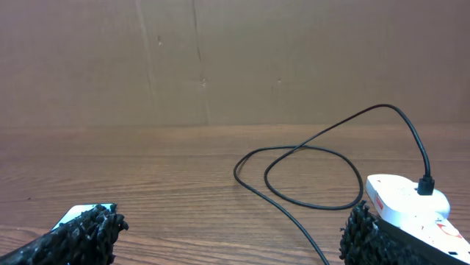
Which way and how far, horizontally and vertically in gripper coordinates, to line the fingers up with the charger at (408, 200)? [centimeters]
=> Aligning the claw with the charger at (408, 200) in the end effector's frame takes 20.3 cm to the right and 11.5 cm down.
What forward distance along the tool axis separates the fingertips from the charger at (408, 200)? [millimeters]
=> Depth-wise, along the approach, the charger at (408, 200) lies in front of the fingers by 145 mm.
